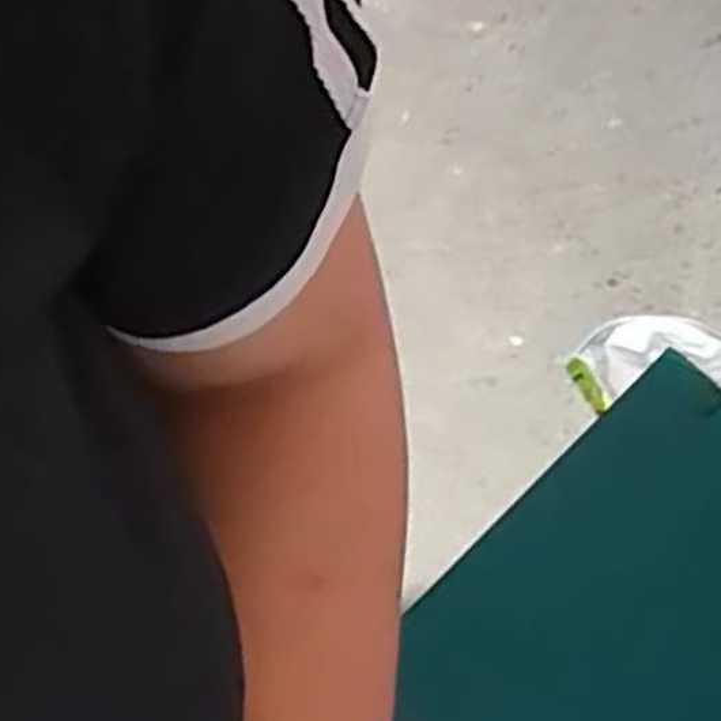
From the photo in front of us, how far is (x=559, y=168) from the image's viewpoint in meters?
1.532

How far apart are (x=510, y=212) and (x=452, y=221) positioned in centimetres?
8.4

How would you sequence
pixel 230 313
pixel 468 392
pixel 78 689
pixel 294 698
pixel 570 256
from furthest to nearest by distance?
1. pixel 570 256
2. pixel 468 392
3. pixel 294 698
4. pixel 230 313
5. pixel 78 689

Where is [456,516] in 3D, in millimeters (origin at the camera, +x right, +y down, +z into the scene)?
(125, 201, 1381)

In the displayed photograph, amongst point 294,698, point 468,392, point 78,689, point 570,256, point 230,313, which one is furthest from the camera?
point 570,256

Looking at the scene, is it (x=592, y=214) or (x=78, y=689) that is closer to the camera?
(x=78, y=689)

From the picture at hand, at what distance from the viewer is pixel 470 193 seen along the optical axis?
152.4 centimetres

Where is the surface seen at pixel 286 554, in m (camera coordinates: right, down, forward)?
(-0.021, 0.056, 0.312)

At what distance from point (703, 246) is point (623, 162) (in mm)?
166

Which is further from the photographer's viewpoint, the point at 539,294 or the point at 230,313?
the point at 539,294

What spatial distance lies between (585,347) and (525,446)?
43.4 centimetres

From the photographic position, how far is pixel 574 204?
150.6 cm

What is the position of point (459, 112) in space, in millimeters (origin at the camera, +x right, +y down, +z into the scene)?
(146, -356, 1584)

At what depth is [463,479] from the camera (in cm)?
137.7

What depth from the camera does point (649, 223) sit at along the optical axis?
1458mm

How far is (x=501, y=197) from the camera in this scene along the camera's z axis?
1.534 m

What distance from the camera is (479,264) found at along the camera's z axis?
148.8cm

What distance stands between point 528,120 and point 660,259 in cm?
30.5

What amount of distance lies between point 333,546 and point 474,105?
4.388 ft

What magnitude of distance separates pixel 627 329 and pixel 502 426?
1.476 feet

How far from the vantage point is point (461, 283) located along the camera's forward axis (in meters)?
1.476

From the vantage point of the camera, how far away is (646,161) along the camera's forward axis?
1.471 meters
